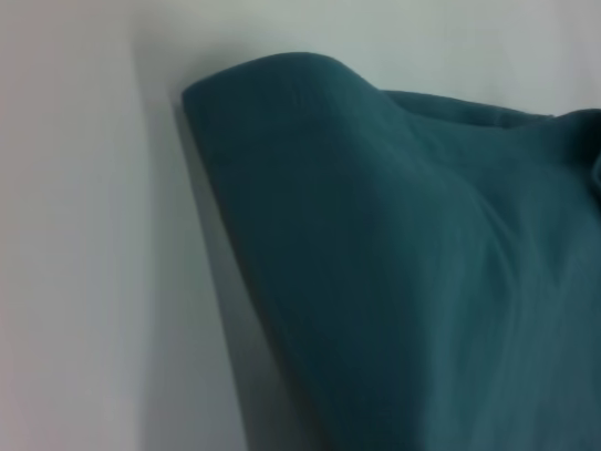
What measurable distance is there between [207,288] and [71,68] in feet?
0.212

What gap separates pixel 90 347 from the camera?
5.93 inches

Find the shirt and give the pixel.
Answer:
(434,305)

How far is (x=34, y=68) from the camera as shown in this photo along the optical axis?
0.155m

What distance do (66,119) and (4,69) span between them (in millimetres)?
17

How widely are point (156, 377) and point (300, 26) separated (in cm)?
13.5

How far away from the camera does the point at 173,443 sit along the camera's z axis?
16.1 centimetres

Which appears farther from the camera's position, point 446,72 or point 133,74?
point 446,72

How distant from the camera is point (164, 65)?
0.607ft

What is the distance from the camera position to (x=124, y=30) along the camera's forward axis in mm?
177

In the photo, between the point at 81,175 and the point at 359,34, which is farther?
the point at 359,34

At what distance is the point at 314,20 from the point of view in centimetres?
24.5

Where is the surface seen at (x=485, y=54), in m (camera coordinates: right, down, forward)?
(0.095, -0.088, 0.355)

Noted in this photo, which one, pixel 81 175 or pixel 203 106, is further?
pixel 203 106

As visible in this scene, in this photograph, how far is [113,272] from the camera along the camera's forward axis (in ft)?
0.522

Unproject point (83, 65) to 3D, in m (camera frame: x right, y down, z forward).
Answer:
(-0.053, -0.039, 0.165)

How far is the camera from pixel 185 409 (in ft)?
0.546

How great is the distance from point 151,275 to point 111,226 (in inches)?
0.62
